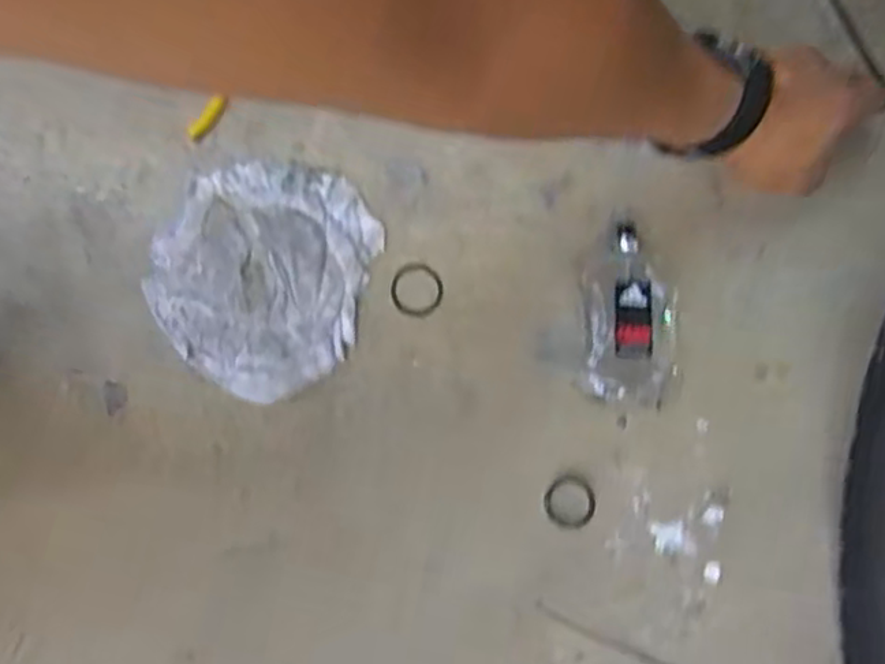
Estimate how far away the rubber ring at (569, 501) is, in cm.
56.4
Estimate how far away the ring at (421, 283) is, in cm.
59.0
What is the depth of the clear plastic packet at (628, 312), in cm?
57.3
